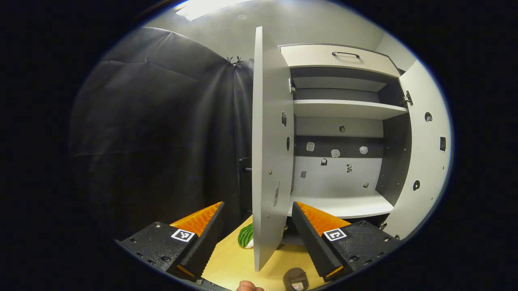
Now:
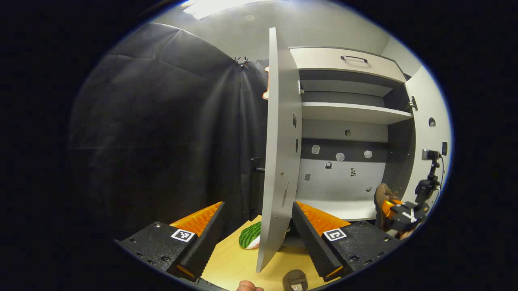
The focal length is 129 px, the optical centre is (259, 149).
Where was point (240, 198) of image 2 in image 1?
[239, 197]
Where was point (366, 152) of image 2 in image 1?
[361, 148]
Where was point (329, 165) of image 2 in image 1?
[325, 162]
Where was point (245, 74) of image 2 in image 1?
[238, 73]
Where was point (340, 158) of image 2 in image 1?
[335, 155]
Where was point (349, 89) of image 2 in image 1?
[343, 85]
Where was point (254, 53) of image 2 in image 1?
[248, 52]
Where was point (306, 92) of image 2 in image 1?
[298, 90]
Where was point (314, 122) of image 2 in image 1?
[308, 119]
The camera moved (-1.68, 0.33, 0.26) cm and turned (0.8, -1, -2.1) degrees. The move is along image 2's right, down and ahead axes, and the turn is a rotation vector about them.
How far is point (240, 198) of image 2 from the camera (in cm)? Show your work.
Same point in image 1: (239, 197)
Lens distortion: too large to triangulate
Depth: about 101.2 cm
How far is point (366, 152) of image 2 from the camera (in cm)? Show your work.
Same point in image 1: (361, 148)
Lens distortion: too large to triangulate
Depth: about 52.2 cm
